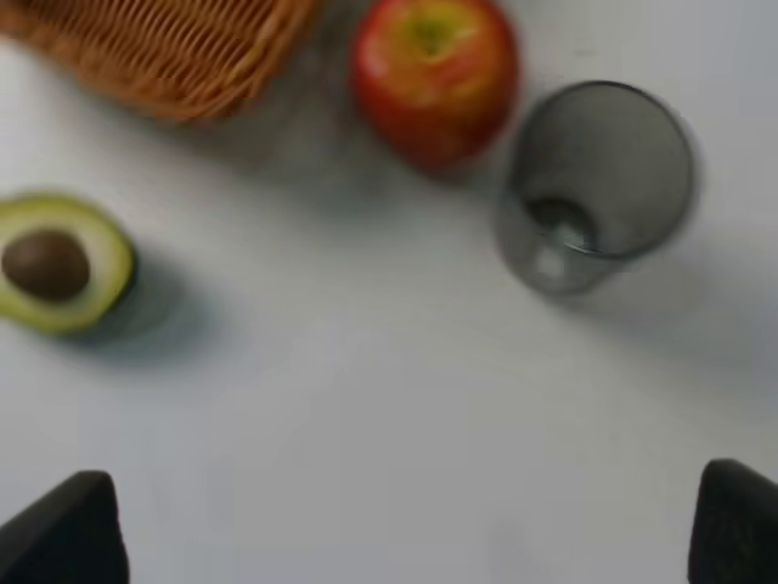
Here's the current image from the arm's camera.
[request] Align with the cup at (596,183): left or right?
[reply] right
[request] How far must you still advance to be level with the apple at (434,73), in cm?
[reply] 22.8 centimetres
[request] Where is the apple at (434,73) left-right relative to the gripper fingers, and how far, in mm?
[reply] 17 millimetres to the right
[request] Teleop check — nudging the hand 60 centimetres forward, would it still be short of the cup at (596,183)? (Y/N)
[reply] N
